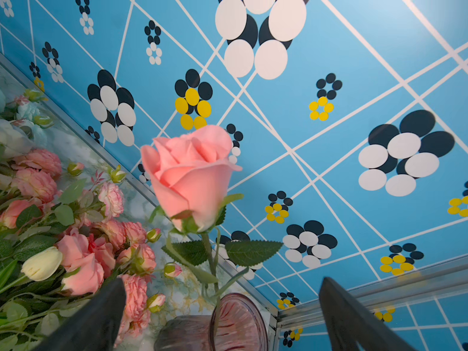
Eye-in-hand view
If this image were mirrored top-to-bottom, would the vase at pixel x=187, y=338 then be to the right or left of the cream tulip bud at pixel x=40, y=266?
right
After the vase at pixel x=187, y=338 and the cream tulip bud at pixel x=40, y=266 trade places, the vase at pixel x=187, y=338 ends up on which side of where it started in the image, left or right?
left
